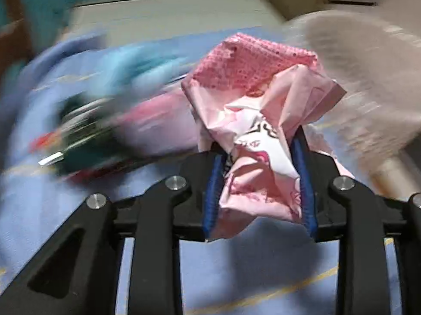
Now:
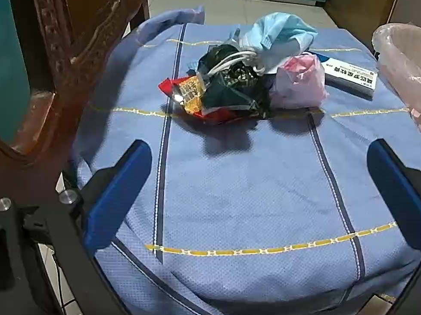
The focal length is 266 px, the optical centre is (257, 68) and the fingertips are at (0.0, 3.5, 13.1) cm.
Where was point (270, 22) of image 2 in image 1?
[110, 63]
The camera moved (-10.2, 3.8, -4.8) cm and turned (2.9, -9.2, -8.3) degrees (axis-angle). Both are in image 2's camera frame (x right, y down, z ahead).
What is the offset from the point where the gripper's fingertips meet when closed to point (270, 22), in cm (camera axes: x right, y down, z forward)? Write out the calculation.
Same point in image 1: (110, 63)
Lens distortion: too large to triangulate
Estimated depth ≈ 26.9 cm
Right of the camera = (x - centre x) * depth / focal length = (270 - 257) * 26.9 / 266 = 1.3 cm
Down from the camera = (y - centre y) * depth / focal length = (22 - 68) * 26.9 / 266 = -4.7 cm
Offset = (right, down, depth) - fingertips = (1.3, -4.7, 26.9) - (0.0, 3.5, 13.1) = (1.3, -8.2, 13.8) cm
Is that point where the fingertips would close? no
